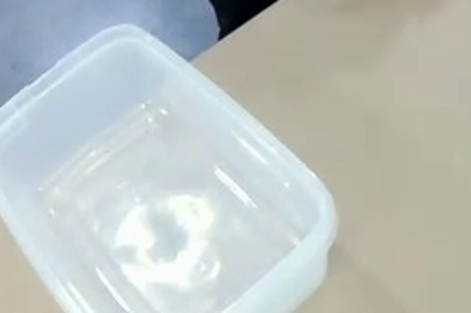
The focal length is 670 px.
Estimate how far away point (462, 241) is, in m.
0.579
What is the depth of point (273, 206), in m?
0.619
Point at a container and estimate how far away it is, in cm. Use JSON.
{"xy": [171, 225], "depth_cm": 64.2}
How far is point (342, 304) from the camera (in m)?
0.574
